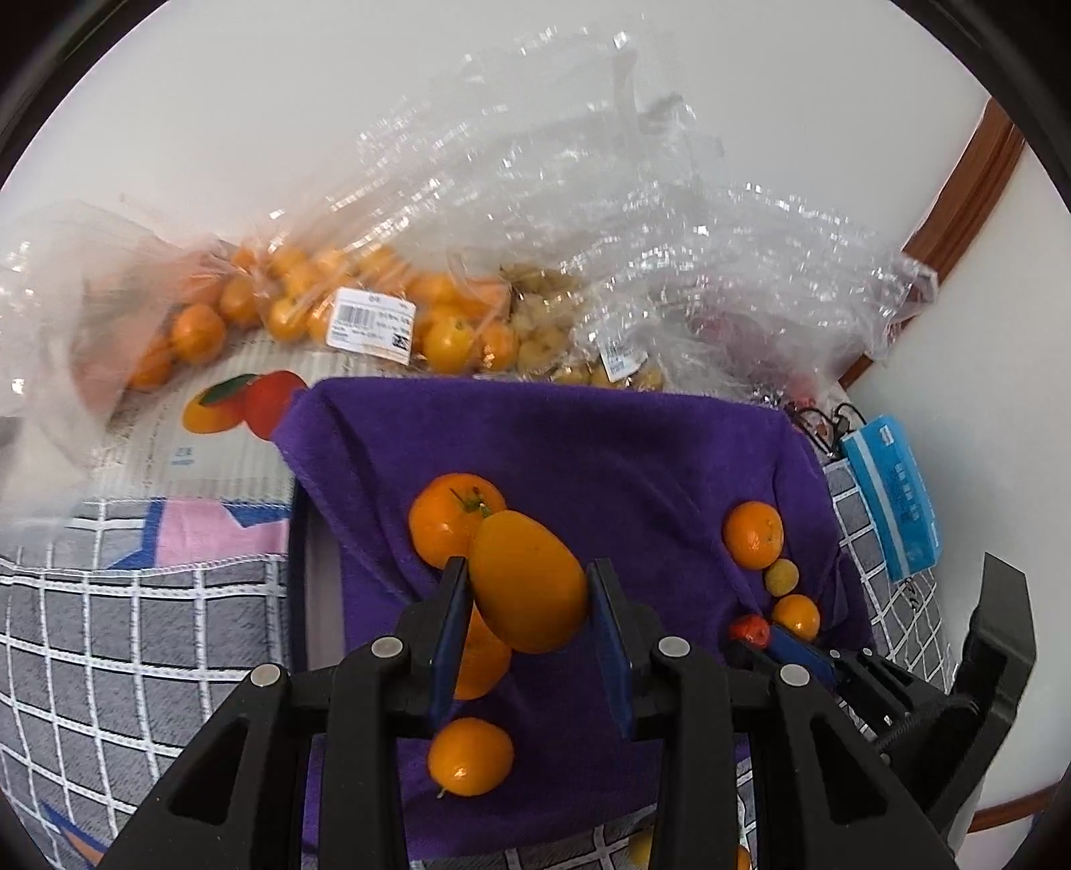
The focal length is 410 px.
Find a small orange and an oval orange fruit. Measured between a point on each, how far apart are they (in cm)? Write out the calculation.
Small orange: at (470, 756), depth ≈ 12.1 cm
Oval orange fruit: at (529, 587), depth ≈ 10.4 cm
Difference in the image plane ≈ 7.7 cm
Depth difference = 12.1 - 10.4 = 1.7 cm
Straight-line distance = √(difference in the image plane² + depth difference²) = √(7.7² + 1.7²) = 7.9 cm
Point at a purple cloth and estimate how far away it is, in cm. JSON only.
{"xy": [637, 478], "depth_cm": 23.6}
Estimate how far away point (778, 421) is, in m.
0.27
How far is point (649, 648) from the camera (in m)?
0.08
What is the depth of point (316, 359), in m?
0.23
